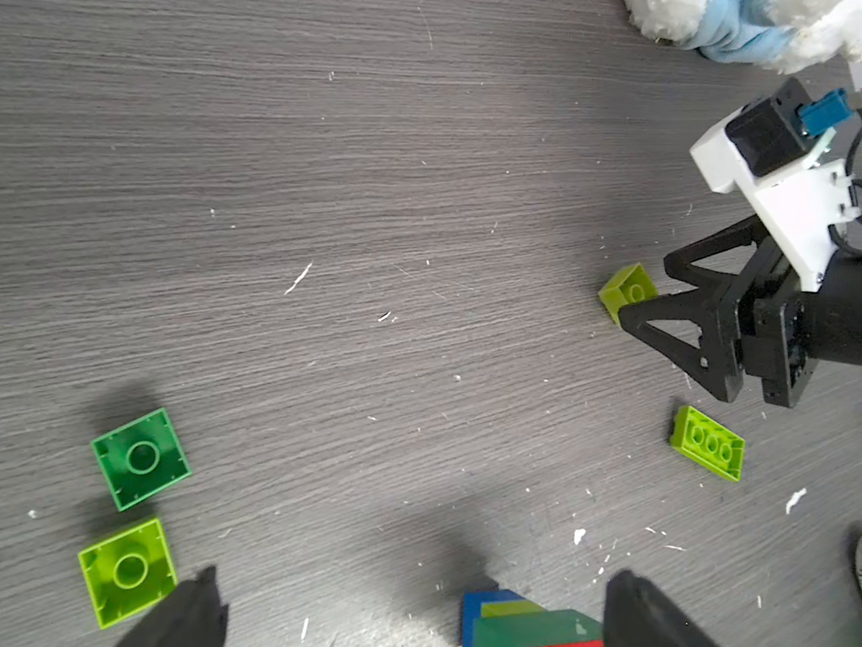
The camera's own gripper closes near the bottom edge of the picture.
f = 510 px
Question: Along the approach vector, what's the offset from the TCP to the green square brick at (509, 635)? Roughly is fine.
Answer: 0.09 metres

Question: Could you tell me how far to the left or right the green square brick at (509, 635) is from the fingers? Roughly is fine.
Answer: right 0.05 metres

